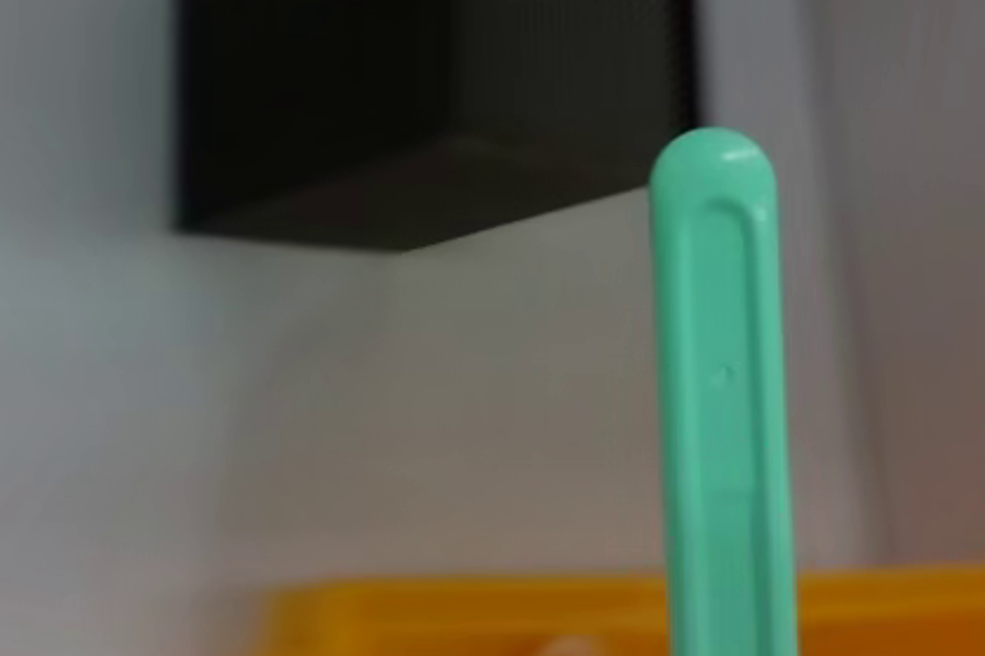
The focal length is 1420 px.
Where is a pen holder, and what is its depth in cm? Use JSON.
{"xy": [438, 31], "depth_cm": 26.7}
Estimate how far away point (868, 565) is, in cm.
46.8
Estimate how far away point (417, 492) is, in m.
0.371
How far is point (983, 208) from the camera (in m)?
0.462
